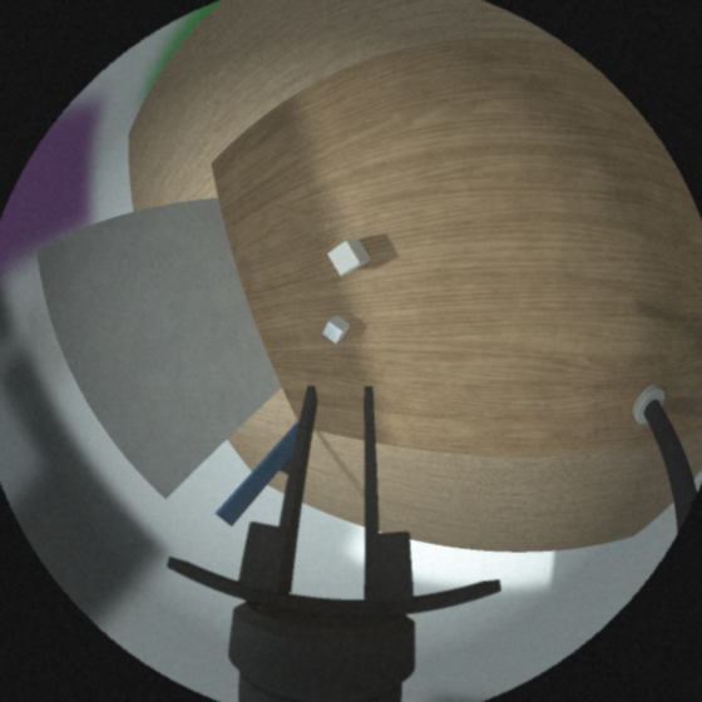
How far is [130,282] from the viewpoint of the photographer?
426 millimetres

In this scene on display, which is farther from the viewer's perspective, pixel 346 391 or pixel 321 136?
pixel 346 391

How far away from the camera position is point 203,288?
650 millimetres

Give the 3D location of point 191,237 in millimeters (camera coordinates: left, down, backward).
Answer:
(530, -376, -580)

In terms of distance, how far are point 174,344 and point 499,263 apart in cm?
81.2

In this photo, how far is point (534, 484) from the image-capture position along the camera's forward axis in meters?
1.454

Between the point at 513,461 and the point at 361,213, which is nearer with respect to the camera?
the point at 361,213

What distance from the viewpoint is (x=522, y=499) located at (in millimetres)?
1604

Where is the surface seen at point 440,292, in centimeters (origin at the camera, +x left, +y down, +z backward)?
(-13.6, -8.9, -32.9)

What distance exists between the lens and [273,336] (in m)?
0.550

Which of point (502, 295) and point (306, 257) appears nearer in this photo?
point (502, 295)

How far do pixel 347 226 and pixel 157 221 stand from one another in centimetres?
63.7

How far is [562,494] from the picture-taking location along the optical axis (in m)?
1.338

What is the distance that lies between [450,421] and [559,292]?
321 mm

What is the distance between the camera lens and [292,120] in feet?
0.870

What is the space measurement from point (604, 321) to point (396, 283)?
36.3 centimetres

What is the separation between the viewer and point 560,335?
0.849ft

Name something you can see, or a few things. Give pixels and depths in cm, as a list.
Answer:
- cube (336,329): 41.2 cm
- block (349,256): 32.4 cm
